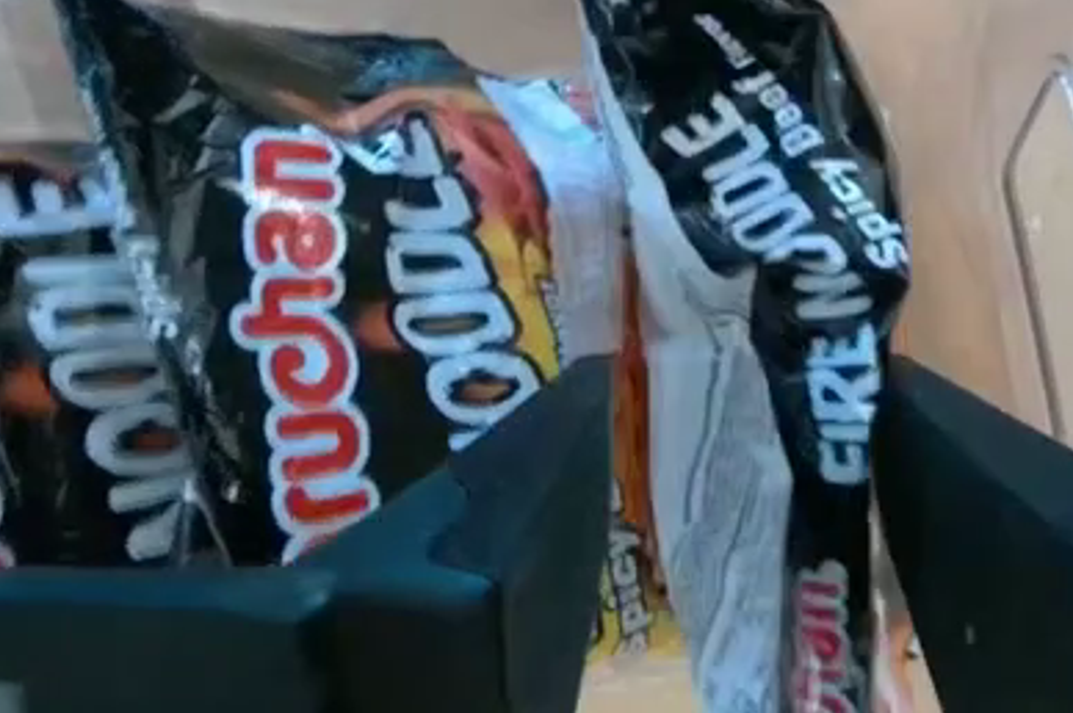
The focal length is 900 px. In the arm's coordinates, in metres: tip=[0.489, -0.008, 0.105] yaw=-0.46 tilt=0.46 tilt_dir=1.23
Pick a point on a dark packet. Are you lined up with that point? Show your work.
Dark packet: at (374, 241)
Going straight down, the gripper lands at: (737, 389)
Gap right in the image ~ -0.058 m
Gap up in the image ~ 0.022 m
Image right, in the arm's axes = (cos(yaw), sin(yaw)) = (cos(-0.46), sin(-0.46)) = (0.896, -0.444)
Image up, in the arm's axes = (-sin(yaw), cos(yaw)) = (0.444, 0.896)
Move = gap right * image right + gap up * image up = -0.058 * (0.896, -0.444) + 0.022 * (0.444, 0.896) = (-0.042, 0.045) m
Target = tip + move = (0.489, -0.008) + (-0.042, 0.045) = (0.447, 0.037) m
Length of the move = sqrt((-0.042)**2 + 0.045**2) = 0.062 m
Lined up (within 0.02 m)? 0.062 >= 0.02, so no
